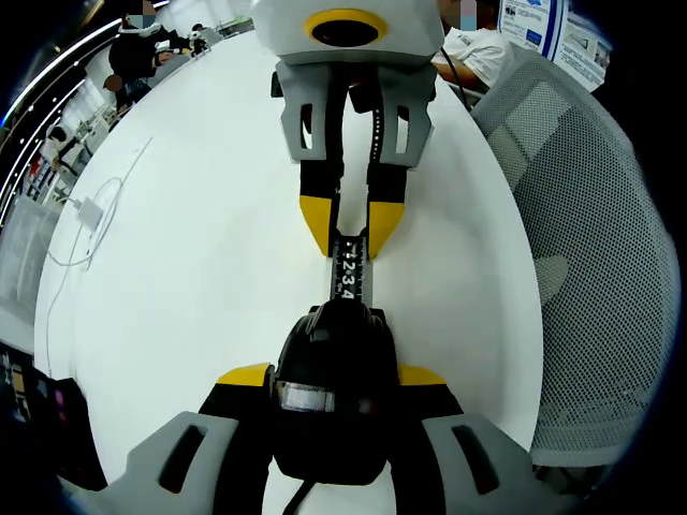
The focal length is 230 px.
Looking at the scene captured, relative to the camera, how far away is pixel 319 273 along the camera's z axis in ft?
0.564

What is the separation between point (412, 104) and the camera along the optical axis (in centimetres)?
9.7

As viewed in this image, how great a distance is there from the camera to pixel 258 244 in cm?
18.3

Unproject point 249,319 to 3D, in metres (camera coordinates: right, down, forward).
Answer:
(-0.068, 0.044, 0.161)

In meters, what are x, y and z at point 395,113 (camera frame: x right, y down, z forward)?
(0.031, -0.081, 0.102)

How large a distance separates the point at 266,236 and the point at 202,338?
0.333 ft

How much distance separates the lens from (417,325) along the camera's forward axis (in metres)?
0.154

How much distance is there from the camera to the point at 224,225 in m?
0.190

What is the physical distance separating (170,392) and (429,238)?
26.2cm

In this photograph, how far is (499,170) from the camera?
0.196 m

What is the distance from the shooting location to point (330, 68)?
9.2 cm

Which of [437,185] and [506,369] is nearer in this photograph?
[506,369]

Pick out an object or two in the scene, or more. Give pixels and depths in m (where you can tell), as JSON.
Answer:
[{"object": "numbered blade", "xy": [351, 281], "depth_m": 0.164}, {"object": "case", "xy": [327, 408]}, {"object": "grey mesh chair", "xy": [580, 247]}]

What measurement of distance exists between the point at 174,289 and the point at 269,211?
116 millimetres

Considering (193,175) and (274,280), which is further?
(193,175)

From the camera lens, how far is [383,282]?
0.549 feet

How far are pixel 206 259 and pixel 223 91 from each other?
39.7 centimetres

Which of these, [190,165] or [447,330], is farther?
[190,165]
